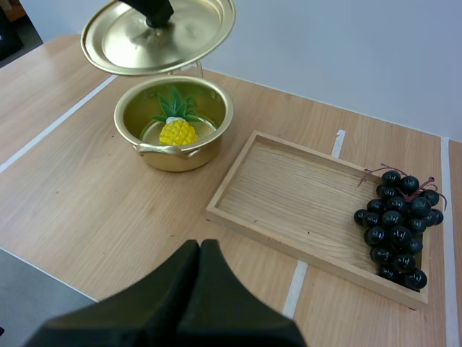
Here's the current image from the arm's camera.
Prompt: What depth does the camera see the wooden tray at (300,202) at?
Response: Approximately 37.7cm.

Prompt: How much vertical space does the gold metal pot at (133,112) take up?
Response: It stands 9.1cm high.

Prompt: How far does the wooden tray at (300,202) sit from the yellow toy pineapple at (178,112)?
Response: roughly 22.9cm

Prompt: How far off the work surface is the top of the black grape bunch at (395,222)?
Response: It reaches 6.8cm.

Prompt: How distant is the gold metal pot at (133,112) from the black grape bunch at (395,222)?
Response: I get 37.6cm.

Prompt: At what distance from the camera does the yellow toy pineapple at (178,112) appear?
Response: It's roughly 43.5cm from the lens.

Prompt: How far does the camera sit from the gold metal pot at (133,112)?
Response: I'd estimate 42.0cm.

